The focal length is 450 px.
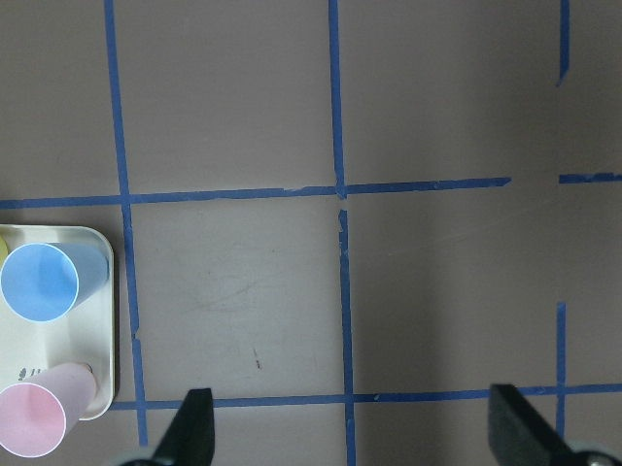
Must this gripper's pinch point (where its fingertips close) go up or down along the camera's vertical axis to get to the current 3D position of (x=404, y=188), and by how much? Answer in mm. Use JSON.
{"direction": "up", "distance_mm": 108}

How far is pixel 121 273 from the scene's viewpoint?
0.508m

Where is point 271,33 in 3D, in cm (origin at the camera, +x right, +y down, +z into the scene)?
(-4.5, -21.5, 48.1)

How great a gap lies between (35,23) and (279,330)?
16.82 inches

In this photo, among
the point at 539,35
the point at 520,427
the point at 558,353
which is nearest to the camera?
the point at 520,427

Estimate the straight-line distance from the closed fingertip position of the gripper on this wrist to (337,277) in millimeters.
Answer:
345

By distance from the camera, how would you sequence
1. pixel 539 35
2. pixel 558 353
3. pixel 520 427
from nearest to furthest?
pixel 520 427
pixel 539 35
pixel 558 353

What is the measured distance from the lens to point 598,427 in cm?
51.5

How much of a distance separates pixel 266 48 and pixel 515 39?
0.265 metres

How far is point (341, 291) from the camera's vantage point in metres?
0.506

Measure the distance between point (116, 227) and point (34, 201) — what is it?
96 mm

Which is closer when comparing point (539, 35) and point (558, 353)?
point (539, 35)

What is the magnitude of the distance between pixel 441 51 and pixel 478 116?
79 mm

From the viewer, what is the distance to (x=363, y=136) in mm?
489

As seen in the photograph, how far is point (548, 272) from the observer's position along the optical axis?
50.0 cm

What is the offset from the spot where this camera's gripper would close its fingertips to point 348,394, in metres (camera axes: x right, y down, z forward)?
(0.027, 0.126, 0.357)

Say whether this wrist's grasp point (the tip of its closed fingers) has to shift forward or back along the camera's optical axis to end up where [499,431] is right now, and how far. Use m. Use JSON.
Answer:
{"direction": "back", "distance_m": 0.023}

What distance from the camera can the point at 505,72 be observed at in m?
0.481

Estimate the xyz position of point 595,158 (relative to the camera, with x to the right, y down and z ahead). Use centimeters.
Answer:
(30.5, -8.3, 48.8)

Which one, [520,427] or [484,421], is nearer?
[520,427]

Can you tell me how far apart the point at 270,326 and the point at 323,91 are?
10.50 inches

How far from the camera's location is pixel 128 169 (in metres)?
0.497

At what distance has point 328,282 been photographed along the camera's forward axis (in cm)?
50.5

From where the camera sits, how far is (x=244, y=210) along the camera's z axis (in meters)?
0.499

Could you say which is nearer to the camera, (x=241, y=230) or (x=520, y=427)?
(x=520, y=427)

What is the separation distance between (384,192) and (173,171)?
0.765 feet

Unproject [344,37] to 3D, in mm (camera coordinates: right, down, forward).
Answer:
(33, -210, 480)
